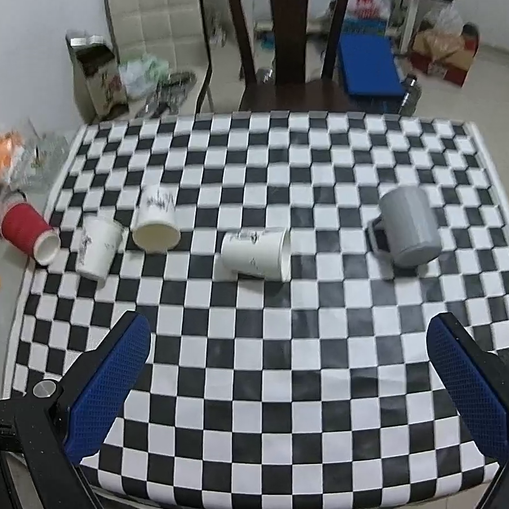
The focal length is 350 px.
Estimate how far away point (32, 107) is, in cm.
77.6
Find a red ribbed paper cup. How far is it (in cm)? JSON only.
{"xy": [22, 227], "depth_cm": 46.0}
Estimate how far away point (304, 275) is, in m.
0.50
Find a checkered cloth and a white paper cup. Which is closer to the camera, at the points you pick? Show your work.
Checkered cloth: at (297, 397), depth ≈ 40.5 cm
White paper cup: at (251, 252), depth ≈ 45.5 cm
Depths: 40.5 < 45.5
Closer: checkered cloth
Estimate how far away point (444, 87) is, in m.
1.89
